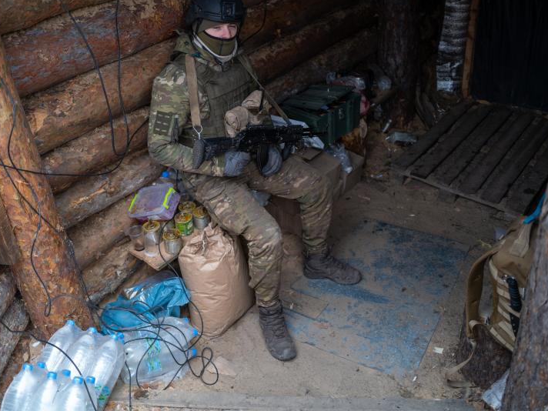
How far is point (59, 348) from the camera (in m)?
3.477
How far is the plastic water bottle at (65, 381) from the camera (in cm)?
315.6
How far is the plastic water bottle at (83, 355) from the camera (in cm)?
342.8
